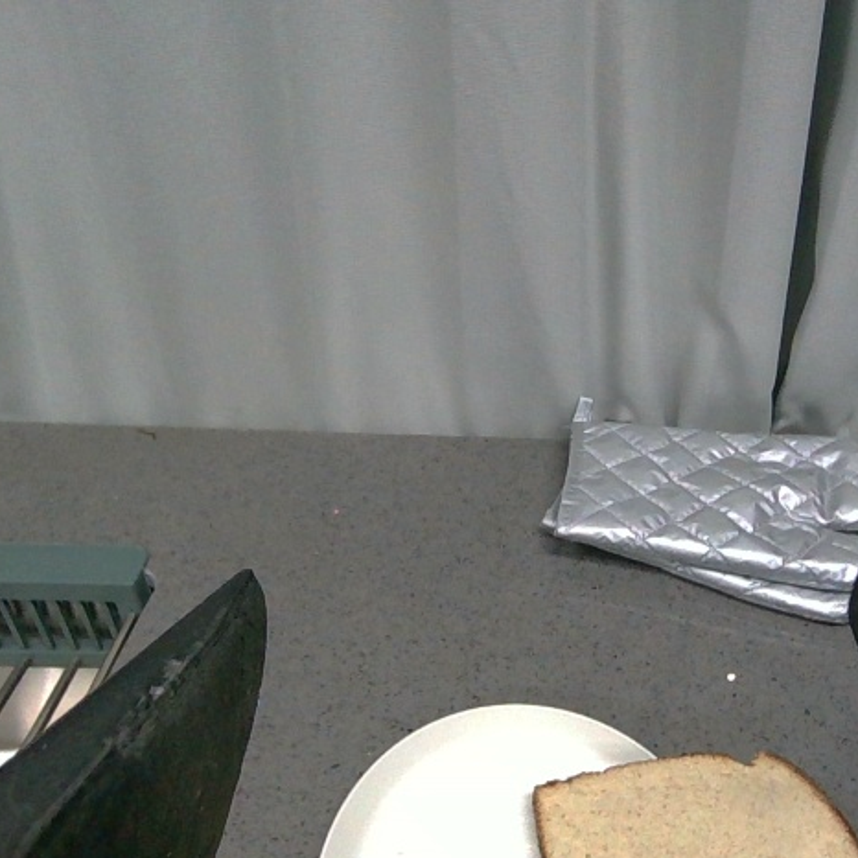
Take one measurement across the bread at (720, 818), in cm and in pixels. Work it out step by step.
Actual span ≈ 13.5 cm
Edge pixels: (536, 818), (844, 818)
Span in pixels = 844 - 536 = 308 px
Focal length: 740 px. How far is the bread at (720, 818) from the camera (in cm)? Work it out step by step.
Depth = focal length · actual span / span in pixels = 740 · 13.5 / 308 = 32.4 cm
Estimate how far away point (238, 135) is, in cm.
51.8
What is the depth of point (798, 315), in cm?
57.9
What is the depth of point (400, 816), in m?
0.355
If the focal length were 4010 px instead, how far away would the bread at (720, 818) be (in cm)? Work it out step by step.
Depth = focal length · actual span / span in pixels = 4010 · 13.5 / 308 = 175.8 cm
